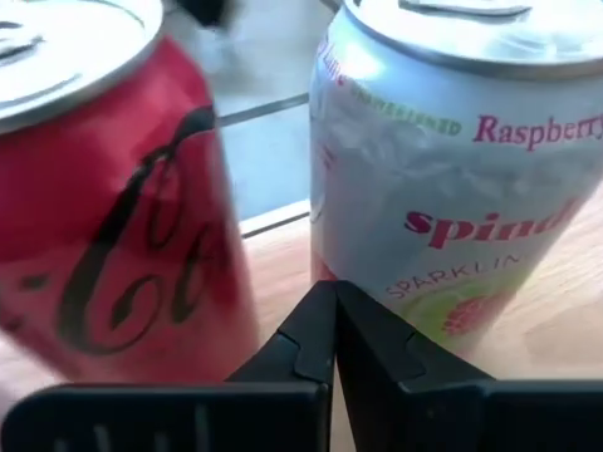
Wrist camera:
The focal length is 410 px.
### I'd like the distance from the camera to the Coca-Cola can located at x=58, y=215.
61 mm

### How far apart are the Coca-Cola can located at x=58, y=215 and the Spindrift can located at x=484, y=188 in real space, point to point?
72 mm

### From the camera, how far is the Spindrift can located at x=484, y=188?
75 mm

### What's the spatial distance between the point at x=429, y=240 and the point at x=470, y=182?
18 mm

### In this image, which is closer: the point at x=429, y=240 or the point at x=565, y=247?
the point at x=429, y=240

